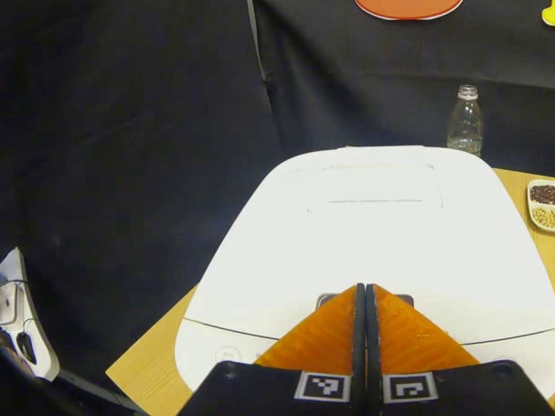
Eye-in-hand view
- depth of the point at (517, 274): 12.8 cm
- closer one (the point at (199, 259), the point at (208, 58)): the point at (208, 58)
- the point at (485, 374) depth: 5.9 cm
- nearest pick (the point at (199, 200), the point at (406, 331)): the point at (406, 331)
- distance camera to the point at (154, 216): 73.6 cm
